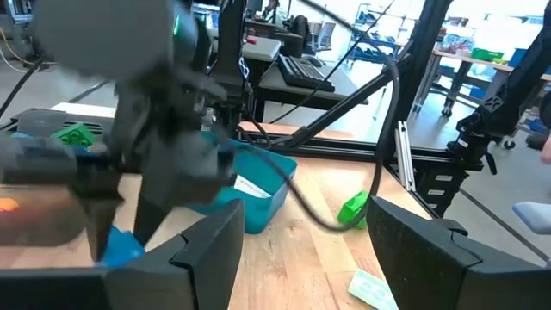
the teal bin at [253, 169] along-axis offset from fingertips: 33.2 centimeters
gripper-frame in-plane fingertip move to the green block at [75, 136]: Left: 29.7 centimeters and down: 4.9 centimeters
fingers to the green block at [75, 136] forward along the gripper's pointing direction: 27.9 centimeters
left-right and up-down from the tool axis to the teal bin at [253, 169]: Left: 5.1 centimeters and down: 12.0 centimeters
